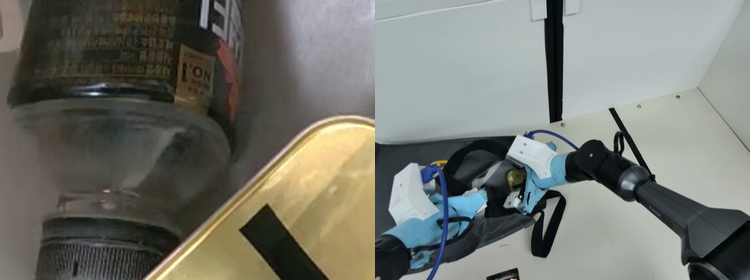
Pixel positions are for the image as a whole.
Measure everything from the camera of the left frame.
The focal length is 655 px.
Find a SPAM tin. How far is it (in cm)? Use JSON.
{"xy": [317, 266], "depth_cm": 17.0}
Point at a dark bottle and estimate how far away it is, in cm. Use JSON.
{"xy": [127, 67], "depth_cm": 17.9}
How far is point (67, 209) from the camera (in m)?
0.180
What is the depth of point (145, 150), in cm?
18.1
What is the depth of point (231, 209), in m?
0.179
